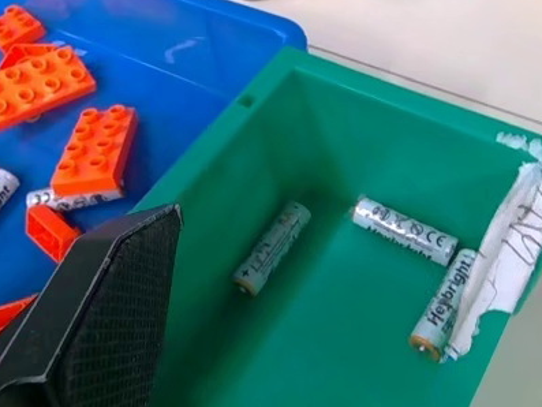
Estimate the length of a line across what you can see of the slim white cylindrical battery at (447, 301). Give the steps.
Physical size ≈ 4.6 cm
Edge pixels: (422, 352), (473, 250)
Size in pixels = √((473 − 422)² + (352 − 250)²) = 114 px
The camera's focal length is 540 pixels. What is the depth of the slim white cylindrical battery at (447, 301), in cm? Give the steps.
Distance = focal length × physical size ÷ size in pixels = 540 × 4.6 ÷ 114 = 21.8 cm
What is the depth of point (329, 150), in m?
0.232
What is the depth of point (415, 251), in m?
0.228
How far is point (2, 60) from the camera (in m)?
0.324
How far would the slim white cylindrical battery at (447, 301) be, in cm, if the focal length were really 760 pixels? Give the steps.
Distance = focal length × physical size ÷ size in pixels = 760 × 4.6 ÷ 114 = 30.7 cm
